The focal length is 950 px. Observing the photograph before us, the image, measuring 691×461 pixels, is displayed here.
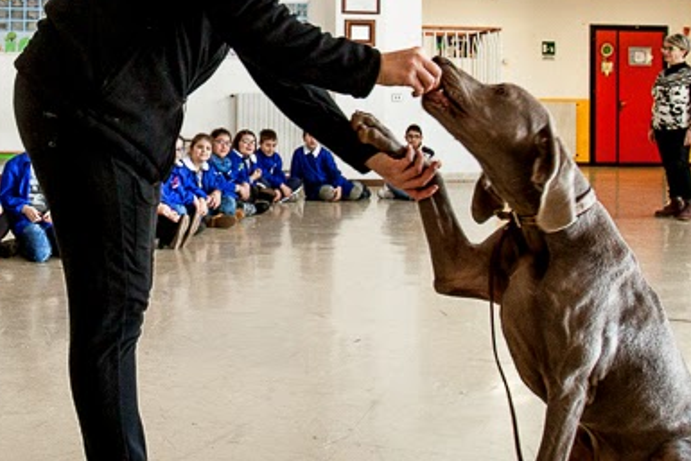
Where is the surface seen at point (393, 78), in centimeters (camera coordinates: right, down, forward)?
(8, -26, 160)

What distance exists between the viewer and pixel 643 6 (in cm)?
1569

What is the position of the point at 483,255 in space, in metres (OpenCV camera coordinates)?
(0.25, 0.04, 1.84)

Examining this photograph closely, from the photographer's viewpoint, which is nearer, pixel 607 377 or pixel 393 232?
pixel 607 377

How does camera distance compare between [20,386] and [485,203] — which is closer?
[485,203]

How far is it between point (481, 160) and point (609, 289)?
31 cm

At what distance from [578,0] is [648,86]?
188cm

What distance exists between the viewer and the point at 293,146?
426 inches

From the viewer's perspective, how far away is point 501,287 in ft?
5.98

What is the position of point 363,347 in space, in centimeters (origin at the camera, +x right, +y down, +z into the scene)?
(5, 39, 335)

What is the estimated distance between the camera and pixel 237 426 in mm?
2476

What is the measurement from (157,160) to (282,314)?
228cm

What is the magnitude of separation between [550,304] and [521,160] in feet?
0.83

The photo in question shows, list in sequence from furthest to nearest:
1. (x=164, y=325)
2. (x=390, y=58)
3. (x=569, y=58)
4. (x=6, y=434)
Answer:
(x=569, y=58), (x=164, y=325), (x=6, y=434), (x=390, y=58)

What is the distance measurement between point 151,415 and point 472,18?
13.3 meters

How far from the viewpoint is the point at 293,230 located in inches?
267

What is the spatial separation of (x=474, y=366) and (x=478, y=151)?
1.60 metres

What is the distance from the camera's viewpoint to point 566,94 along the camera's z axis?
1555 centimetres

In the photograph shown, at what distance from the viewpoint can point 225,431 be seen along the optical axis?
244 cm

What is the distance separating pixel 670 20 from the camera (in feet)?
52.2

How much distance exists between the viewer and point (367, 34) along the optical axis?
10.5 meters

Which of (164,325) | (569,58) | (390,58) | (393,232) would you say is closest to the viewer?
(390,58)

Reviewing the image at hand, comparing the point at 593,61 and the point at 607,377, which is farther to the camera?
the point at 593,61
